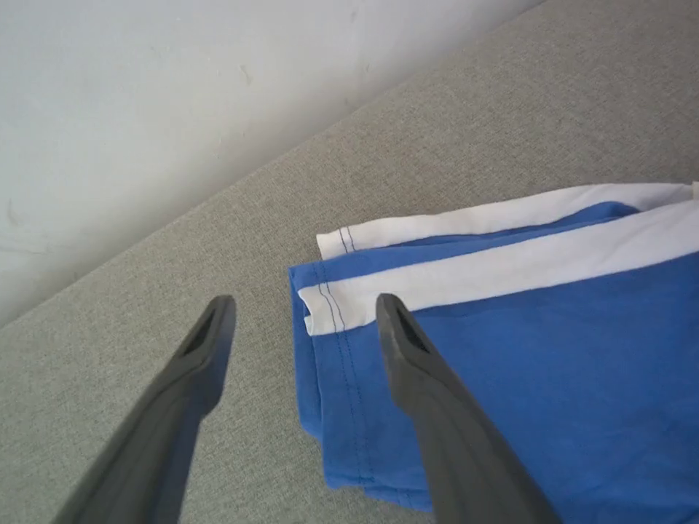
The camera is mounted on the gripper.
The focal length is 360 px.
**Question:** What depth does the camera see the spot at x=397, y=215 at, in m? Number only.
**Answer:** 0.242

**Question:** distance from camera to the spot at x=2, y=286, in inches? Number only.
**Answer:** 12.4

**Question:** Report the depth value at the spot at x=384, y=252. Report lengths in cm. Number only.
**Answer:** 21.9

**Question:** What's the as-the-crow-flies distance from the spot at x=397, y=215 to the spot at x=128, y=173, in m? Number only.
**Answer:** 0.228

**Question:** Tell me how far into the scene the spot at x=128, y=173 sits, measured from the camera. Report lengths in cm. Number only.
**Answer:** 28.6

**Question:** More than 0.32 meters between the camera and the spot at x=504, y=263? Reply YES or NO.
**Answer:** NO

